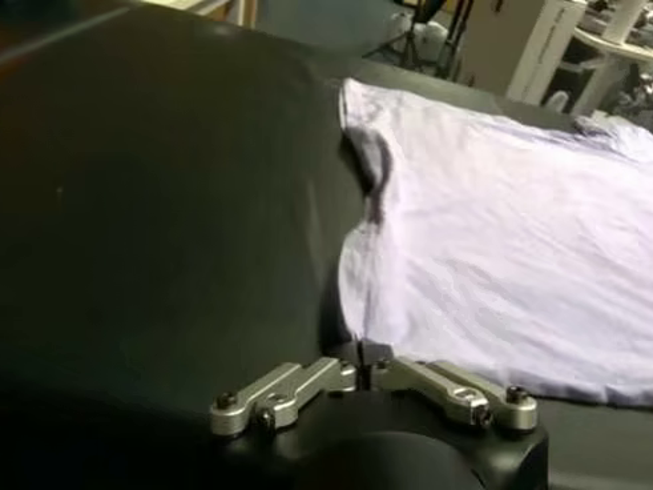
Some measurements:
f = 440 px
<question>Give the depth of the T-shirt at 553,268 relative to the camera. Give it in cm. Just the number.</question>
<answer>32.5</answer>
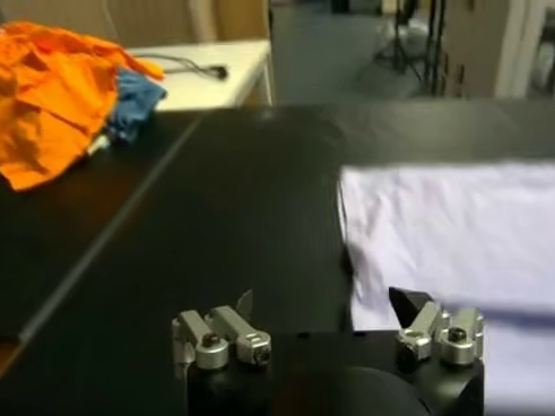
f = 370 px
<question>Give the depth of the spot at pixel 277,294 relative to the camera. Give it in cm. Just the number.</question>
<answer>33.5</answer>
